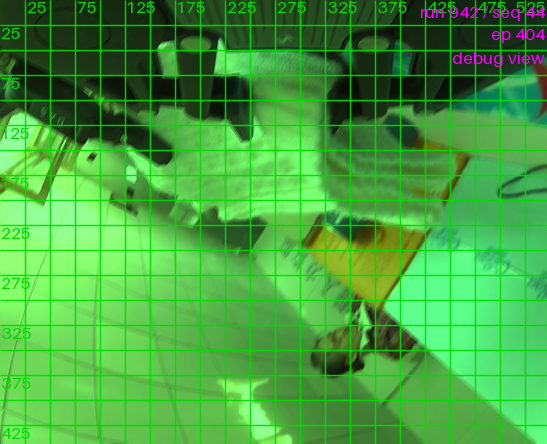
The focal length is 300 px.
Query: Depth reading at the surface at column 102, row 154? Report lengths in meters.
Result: From where the picture was taken, the surface at column 102, row 154 is about 4.51 m away.
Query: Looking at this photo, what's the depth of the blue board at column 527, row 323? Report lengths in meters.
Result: The blue board at column 527, row 323 is at a depth of 0.22 m.
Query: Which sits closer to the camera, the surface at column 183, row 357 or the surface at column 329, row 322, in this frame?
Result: Comparing how far the surface at column 183, row 357 and the surface at column 329, row 322 are from the camera, the nearer is the surface at column 183, row 357.
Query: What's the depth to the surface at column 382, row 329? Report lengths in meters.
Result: The surface at column 382, row 329 is at a depth of 1.05 m.
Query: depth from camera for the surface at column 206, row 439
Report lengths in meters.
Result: The distance between the camera and the surface at column 206, row 439 comes out to 1.72 m.
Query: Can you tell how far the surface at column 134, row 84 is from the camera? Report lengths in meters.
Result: The surface at column 134, row 84 is at a depth of 0.07 m.
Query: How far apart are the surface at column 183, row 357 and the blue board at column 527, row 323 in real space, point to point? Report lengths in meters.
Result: The segment joining the surface at column 183, row 357 and the blue board at column 527, row 323 has a length of 2.74 m.
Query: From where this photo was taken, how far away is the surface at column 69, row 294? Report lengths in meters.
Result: Measured from the camera, the surface at column 69, row 294 is 2.17 m away.
